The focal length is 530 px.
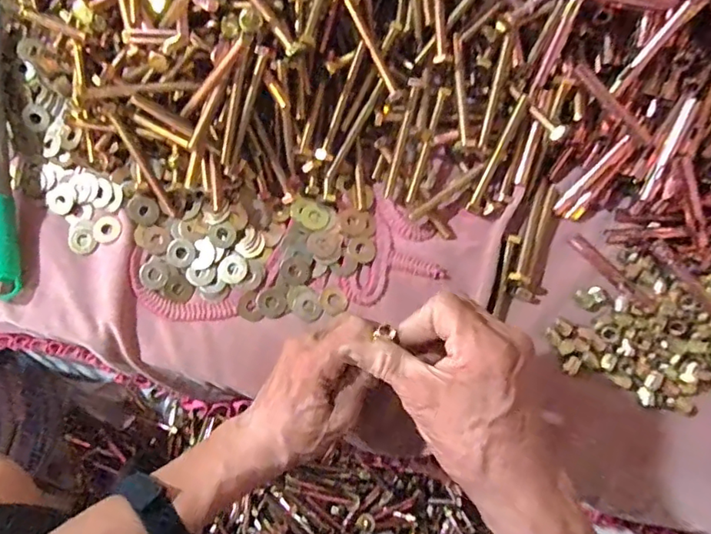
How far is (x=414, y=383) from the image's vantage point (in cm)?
34.0

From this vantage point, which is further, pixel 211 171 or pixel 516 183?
pixel 516 183

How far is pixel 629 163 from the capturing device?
0.497m

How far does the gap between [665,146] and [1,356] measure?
30.62 inches

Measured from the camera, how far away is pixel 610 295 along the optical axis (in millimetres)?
500

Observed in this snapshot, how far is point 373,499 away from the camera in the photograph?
31.67 inches

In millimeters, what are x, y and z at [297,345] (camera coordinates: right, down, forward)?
(-46, 58, 402)

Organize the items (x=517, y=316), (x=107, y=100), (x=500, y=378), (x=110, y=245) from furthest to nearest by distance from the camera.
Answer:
(x=517, y=316), (x=110, y=245), (x=107, y=100), (x=500, y=378)

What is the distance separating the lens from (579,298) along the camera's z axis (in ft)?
1.634

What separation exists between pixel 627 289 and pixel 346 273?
23.7cm

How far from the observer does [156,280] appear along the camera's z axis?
440mm

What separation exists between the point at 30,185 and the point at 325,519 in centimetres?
60.3

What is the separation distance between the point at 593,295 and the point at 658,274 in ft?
0.184

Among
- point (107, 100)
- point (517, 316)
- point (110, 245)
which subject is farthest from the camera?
point (517, 316)

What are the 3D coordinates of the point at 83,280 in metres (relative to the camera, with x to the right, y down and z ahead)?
(-0.239, 0.012, 0.435)

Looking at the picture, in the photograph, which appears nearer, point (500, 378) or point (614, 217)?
point (500, 378)

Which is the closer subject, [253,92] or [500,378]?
[500,378]

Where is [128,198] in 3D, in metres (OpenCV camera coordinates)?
(-0.202, -0.060, 0.444)

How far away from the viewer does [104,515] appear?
1.105 ft

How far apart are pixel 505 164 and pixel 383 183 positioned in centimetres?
10.8

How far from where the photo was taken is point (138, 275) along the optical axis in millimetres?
436

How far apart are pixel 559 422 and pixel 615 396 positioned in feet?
0.168

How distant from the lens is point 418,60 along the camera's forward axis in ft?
1.603
